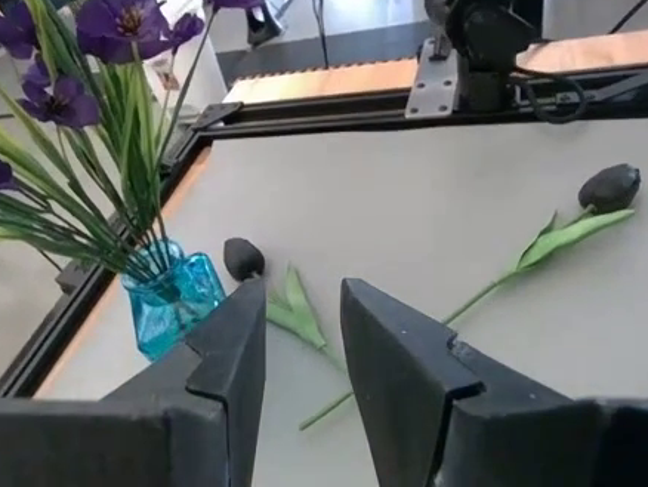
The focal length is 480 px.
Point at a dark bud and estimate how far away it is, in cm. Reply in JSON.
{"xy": [608, 190], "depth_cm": 37.0}
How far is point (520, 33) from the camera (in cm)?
43.9
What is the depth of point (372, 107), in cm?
58.7
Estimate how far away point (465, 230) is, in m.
0.411
